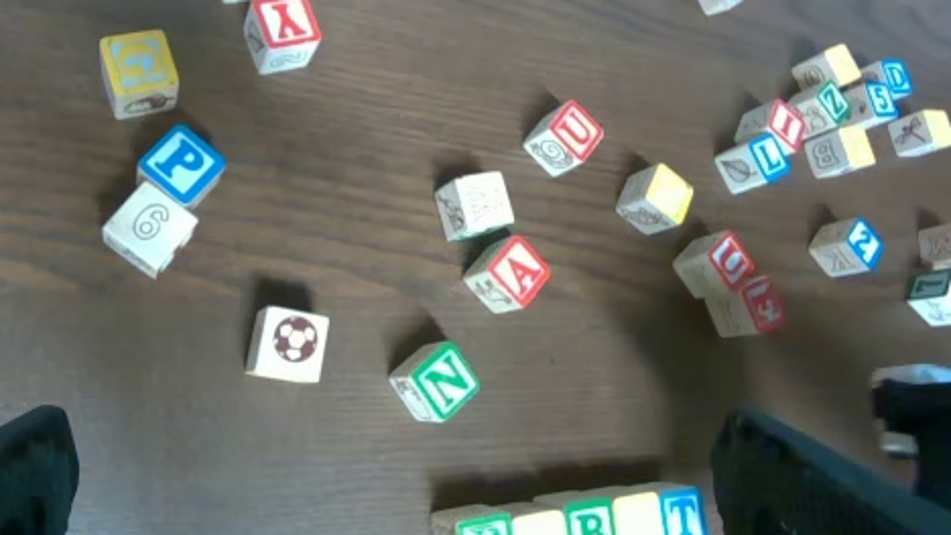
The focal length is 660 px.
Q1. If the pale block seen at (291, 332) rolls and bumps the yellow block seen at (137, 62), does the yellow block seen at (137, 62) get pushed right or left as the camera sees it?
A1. left

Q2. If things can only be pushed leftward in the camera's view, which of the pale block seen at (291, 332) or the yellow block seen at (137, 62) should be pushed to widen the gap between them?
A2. the yellow block

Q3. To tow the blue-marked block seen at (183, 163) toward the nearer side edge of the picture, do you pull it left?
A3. yes

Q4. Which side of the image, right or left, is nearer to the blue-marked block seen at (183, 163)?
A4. left

